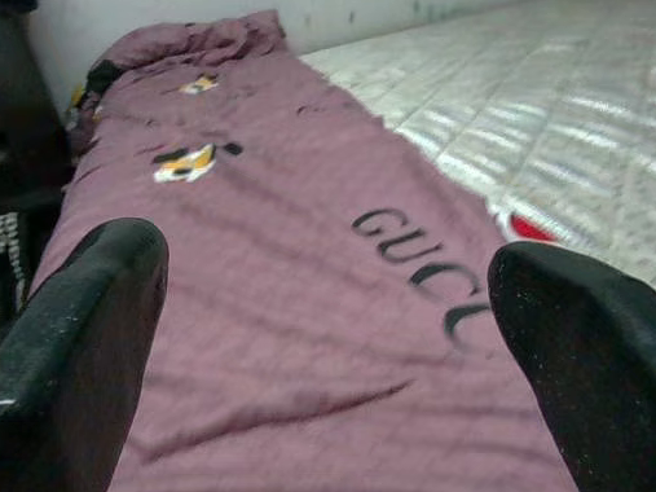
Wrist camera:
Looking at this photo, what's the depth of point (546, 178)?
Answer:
Estimated at 53.6 cm.
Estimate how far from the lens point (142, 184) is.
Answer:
It's roughly 66.9 cm from the lens.
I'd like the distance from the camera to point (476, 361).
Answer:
Point (476, 361) sits about 29.7 cm away.
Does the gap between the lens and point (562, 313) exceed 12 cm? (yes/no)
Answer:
no
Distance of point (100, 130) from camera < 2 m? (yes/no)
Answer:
yes
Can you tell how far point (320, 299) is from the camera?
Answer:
Somewhere near 37.3 cm.
